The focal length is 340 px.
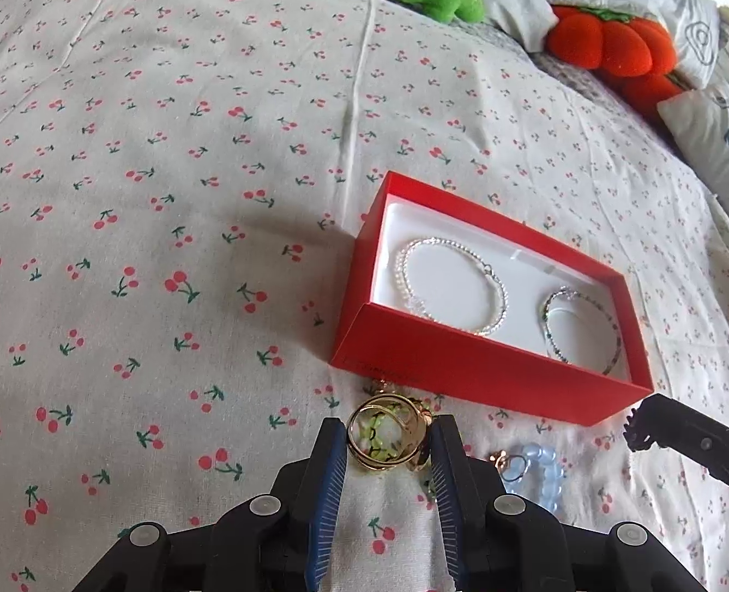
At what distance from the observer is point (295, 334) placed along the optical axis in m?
0.197

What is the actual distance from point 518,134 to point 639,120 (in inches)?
20.64

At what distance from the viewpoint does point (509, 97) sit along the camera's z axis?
403 mm

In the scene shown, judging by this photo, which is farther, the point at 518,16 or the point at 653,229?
the point at 518,16

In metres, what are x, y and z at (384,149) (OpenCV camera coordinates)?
(0.014, -0.113, 0.294)

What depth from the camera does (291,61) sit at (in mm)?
326

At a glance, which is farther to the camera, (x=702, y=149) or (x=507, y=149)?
(x=702, y=149)

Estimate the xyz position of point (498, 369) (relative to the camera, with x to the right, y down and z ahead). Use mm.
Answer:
(64, 35, 184)

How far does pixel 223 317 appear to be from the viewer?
18.7cm

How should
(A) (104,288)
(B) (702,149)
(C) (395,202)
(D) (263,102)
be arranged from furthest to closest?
1. (B) (702,149)
2. (D) (263,102)
3. (C) (395,202)
4. (A) (104,288)

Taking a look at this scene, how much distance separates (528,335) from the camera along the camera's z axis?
8.23 inches

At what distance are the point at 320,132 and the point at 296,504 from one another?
0.267m

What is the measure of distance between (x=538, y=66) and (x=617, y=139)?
12.70 inches

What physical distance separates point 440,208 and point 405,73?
0.222 metres

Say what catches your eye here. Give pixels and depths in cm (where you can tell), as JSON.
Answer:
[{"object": "gold ring", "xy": [385, 439]}, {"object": "bed", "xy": [186, 132], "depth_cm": 24.5}]

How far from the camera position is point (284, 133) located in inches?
10.61

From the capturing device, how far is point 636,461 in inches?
8.73

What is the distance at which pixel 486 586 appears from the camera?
60 mm
